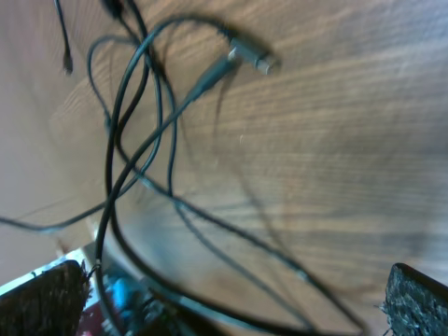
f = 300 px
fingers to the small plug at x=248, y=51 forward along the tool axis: 10.2 centimetres.
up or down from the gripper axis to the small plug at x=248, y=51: Up.
